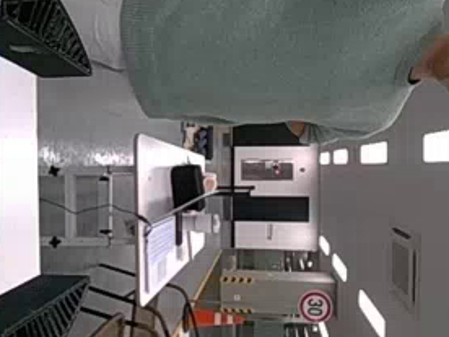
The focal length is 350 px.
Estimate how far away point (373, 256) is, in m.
5.072
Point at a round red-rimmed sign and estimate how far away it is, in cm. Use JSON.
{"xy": [316, 301], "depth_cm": 477.9}
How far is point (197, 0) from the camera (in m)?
0.694
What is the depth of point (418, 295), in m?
3.668
